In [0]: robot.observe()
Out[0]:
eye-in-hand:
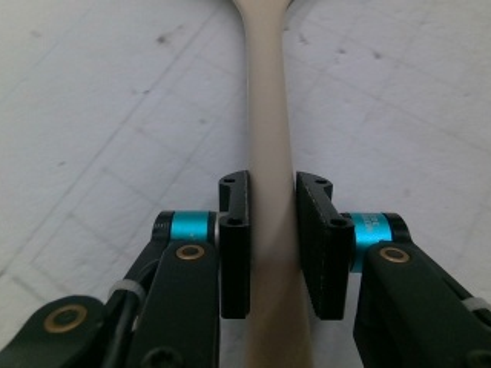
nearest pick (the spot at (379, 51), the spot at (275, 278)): spot at (275, 278)
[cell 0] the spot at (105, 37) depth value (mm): 141
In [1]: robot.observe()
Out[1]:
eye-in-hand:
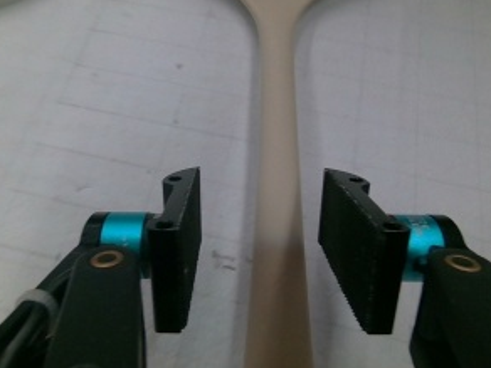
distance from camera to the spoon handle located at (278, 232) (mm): 106
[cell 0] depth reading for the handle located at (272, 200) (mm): 88
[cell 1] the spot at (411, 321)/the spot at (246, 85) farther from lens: spot at (246, 85)
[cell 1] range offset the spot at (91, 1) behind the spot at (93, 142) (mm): 29
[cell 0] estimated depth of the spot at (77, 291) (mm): 103
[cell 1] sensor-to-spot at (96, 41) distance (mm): 158
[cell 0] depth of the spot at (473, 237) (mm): 107
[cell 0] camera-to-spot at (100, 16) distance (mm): 146
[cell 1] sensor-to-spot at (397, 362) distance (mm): 116
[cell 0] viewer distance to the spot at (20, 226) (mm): 111
